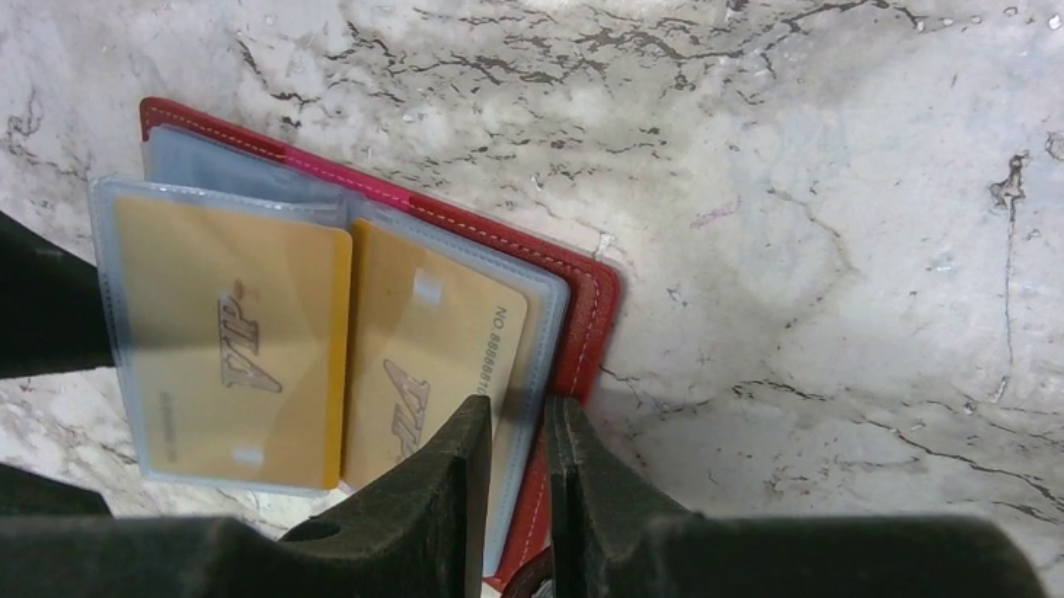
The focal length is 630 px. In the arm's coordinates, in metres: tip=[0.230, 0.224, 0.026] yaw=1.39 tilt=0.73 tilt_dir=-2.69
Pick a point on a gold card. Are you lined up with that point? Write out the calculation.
Gold card: pixel (438, 316)
Going straight down, the gripper lands at: (531, 401)
Gap right in the picture: about -0.025 m
Gap up in the picture: about 0.019 m
Picture right, in the arm's axes = (cos(yaw), sin(yaw)) = (cos(1.39), sin(1.39)) = (0.180, 0.984)
Picture up, in the arm's axes = (-sin(yaw), cos(yaw)) = (-0.984, 0.180)
Move = gap right * picture right + gap up * picture up = -0.025 * (0.180, 0.984) + 0.019 * (-0.984, 0.180) = (-0.023, -0.021) m
Goal = tip + move = (0.230, 0.224) + (-0.023, -0.021) = (0.207, 0.203) m
Length of the move = sqrt((-0.023)^2 + (-0.021)^2) = 0.031 m
Lined up (within 0.02 m)? 0.031 >= 0.02, so no
